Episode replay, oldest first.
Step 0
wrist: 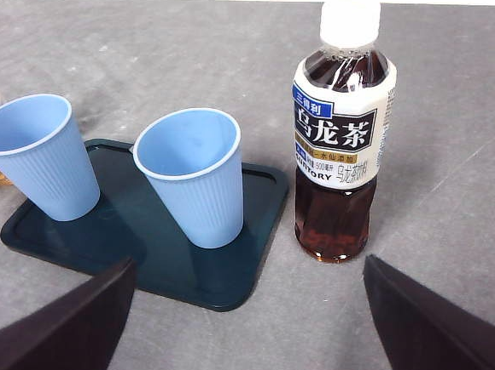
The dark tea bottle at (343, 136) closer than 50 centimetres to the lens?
yes

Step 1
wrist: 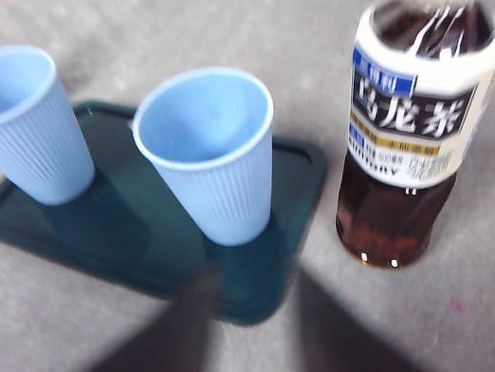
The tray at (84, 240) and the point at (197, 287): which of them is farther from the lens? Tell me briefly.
The tray at (84, 240), I'd say.

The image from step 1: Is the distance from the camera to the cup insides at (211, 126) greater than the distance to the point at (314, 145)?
no

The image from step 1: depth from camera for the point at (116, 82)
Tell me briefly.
About 44.2 centimetres from the camera.

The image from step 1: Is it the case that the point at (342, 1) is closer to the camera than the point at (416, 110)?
no

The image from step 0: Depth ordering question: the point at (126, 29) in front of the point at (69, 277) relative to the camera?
no

